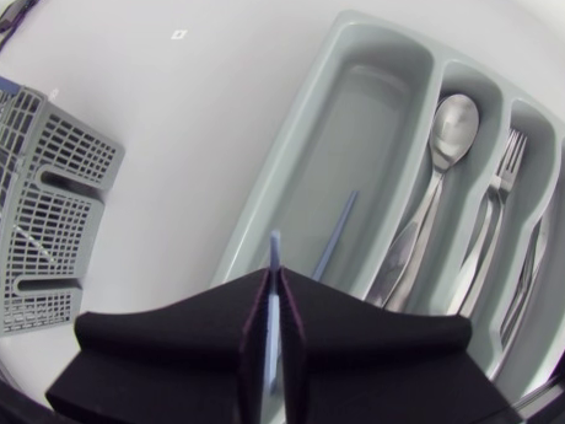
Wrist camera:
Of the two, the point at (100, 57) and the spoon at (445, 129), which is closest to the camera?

The spoon at (445, 129)

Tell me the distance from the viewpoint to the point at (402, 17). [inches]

9.3 in

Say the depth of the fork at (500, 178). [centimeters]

19.0 cm

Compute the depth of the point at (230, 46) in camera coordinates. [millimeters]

255 mm

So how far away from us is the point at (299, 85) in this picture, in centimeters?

23.7 cm

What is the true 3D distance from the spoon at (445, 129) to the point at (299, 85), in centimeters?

13.5 cm

